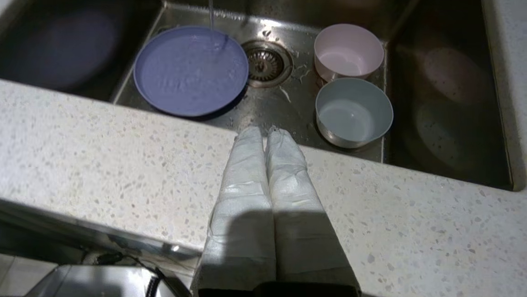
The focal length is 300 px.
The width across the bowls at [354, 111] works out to 12.2 cm.
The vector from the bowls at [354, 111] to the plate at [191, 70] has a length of 30.0 cm.
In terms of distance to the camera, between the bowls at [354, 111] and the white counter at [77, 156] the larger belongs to the bowls.
